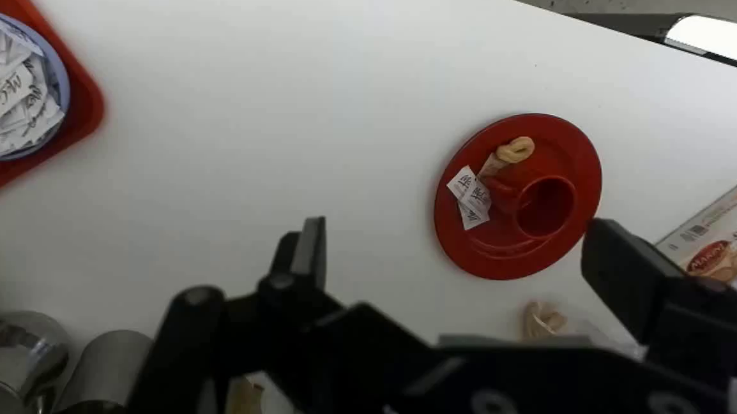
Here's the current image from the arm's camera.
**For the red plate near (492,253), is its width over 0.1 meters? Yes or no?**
Yes

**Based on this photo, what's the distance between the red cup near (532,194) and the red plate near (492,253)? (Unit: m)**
0.11 meters

